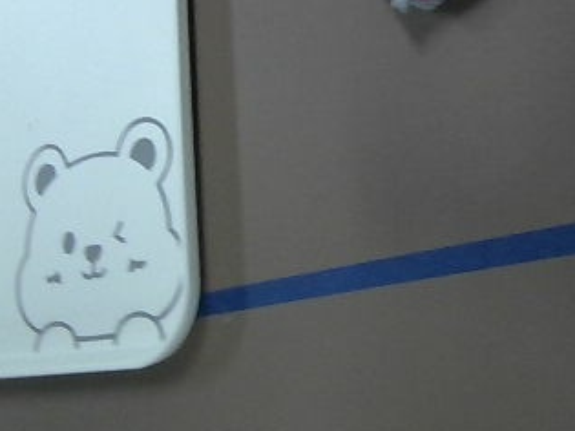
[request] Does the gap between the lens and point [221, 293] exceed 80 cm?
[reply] no
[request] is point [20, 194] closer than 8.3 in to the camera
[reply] no
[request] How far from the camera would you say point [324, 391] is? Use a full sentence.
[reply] Point [324, 391] is at a depth of 34.8 cm.
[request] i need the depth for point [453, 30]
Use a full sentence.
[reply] Along the camera's viewing axis, point [453, 30] is 31.7 cm out.
